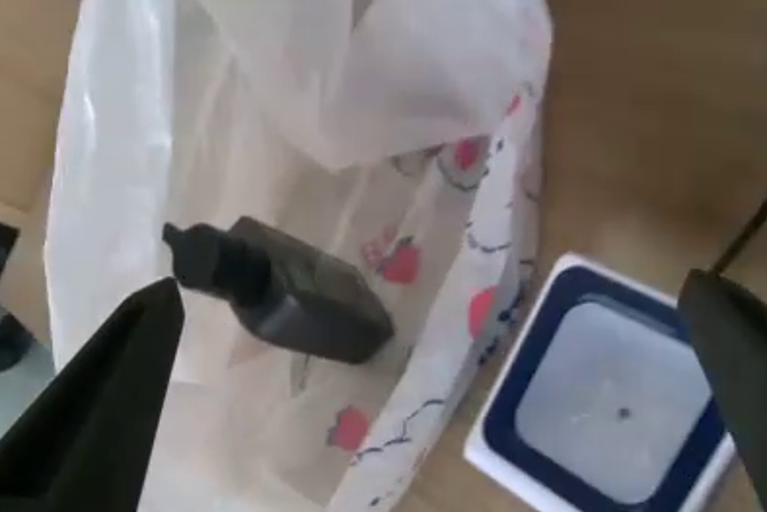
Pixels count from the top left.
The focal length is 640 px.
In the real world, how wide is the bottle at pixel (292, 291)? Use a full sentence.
The bottle at pixel (292, 291) is roughly 5.6cm across.

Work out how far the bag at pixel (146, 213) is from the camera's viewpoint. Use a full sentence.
The range from the camera to the bag at pixel (146, 213) is 28.0cm.

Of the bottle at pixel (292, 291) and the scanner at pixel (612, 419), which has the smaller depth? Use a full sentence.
Between the bottle at pixel (292, 291) and the scanner at pixel (612, 419), the lens is nearest to the scanner.

